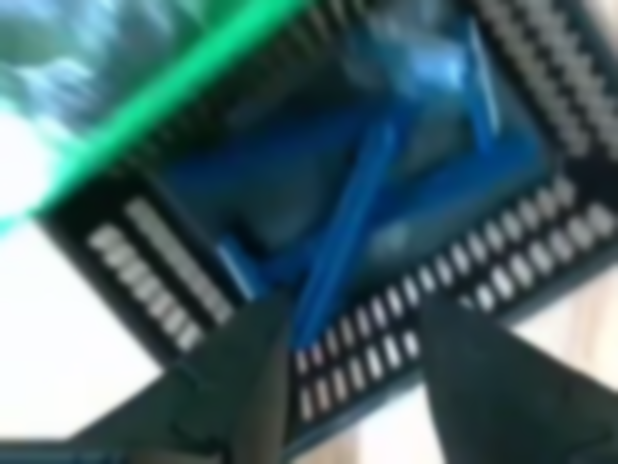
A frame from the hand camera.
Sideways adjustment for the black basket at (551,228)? Right 6.7 cm.
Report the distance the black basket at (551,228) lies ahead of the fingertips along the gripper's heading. Approximately 7.9 cm.
